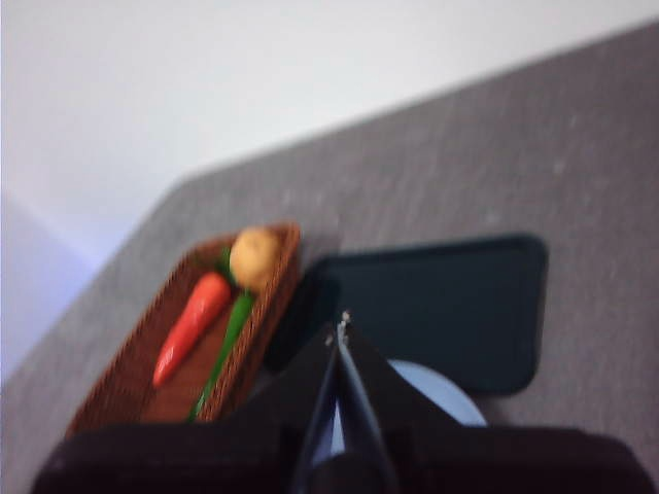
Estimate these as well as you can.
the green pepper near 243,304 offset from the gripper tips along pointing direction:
13.2 in
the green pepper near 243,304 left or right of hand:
left
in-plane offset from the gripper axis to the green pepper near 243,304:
4.0 in left; 6.7 in down
